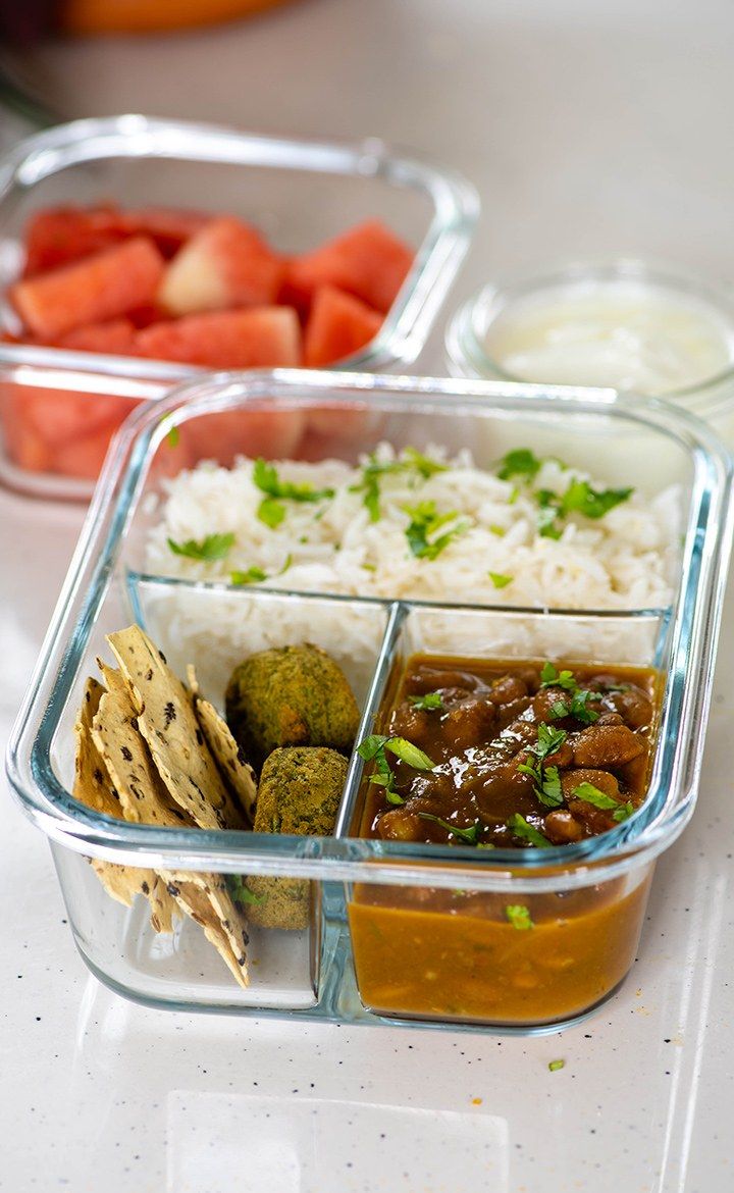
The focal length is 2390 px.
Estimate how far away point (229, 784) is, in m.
0.58
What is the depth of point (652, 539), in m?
0.65
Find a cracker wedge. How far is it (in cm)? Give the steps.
Location: (106, 802)
Opposite edges: (88, 681), (156, 930)
Size in pixels = √((156 - 88)² + (930 - 681)²) = 258 px
Actual size ≈ 6.0 cm
Depth = focal length · actual size / size in pixels = 2390 · 6.0 / 258 = 55.6 cm
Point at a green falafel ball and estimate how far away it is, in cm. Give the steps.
Location: (296, 813)
Opposite edges: (272, 927), (310, 745)
Size in pixels = √((310 - 272)² + (927 - 745)²) = 186 px
Actual size ≈ 4.3 cm
Depth = focal length · actual size / size in pixels = 2390 · 4.3 / 186 = 55.3 cm
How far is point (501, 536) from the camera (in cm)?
65.2
